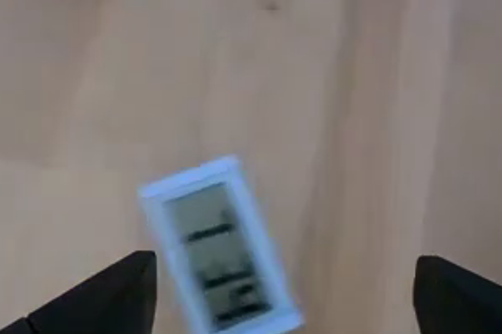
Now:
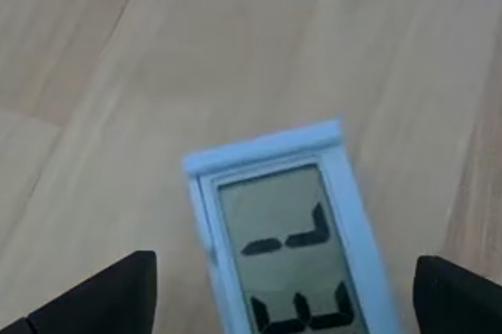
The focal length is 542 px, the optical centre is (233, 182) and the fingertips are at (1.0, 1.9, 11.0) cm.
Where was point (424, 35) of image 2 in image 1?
[284, 84]
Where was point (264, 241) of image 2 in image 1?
[197, 232]
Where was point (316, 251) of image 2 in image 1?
[227, 235]
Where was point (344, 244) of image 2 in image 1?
[243, 229]
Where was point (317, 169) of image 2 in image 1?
[224, 185]
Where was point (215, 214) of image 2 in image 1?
[165, 219]
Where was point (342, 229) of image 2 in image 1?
[242, 220]
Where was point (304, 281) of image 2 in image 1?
[223, 254]
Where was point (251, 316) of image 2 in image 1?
[197, 278]
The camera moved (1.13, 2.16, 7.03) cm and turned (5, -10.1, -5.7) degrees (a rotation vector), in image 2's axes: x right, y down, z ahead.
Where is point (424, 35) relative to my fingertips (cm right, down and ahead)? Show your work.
In image 1: (284, 84)
Lens distortion: small
Without the rotation = (284, 84) rotated by (-5, 10.1, 5.7) degrees = (389, 140)
Parallax in y = 140 - 35 = 105 px
Pixels from centre = 140 - 182 = -42 px
Depth = (focal length * move down - pixels from centre * move ahead) / parallax = (542 * 2.16 - (-42) * 7.03) / 105 = (1170.72 - (-295.26)) / 105 = 1465.98 / 105 = 14.0 cm
Right of the camera = (x - centre x) * depth / focal length = (424 - 233) * 14.0 / 542 = 4.9 cm
Down from the camera = (y - centre y) * depth / focal length = (35 - 182) * 14.0 / 542 = -3.8 cm
From the fingertips = (right, down, depth) - fingertips = (4.9, -3.8, 14.0) - (1.0, 1.9, 11.0) = (3.9, -5.7, 3.0) cm
Between the fingers? no
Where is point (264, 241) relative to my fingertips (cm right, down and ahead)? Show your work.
In image 1: (197, 232)
Lens distortion: small
Without the rotation = (197, 232) rotated by (-5, 10.1, 5.7) degrees = (286, 281)
Parallax in y = 281 - 241 = 40 px
Pixels from centre = 281 - 182 = 99 px
Depth = (focal length * move down - pixels from centre * move ahead) / parallax = (542 * 2.16 - 99 * 7.03) / 40 = (1170.72 - 695.97) / 40 = 474.75 / 40 = 11.9 cm
Right of the camera = (x - centre x) * depth / focal length = (264 - 233) * 11.9 / 542 = 0.7 cm
Down from the camera = (y - centre y) * depth / focal length = (241 - 182) * 11.9 / 542 = 1.3 cm
From the fingertips = (right, down, depth) - fingertips = (0.7, 1.3, 11.9) - (1.0, 1.9, 11.0) = (-0.3, -0.6, 0.9) cm
Between the fingers? maybe
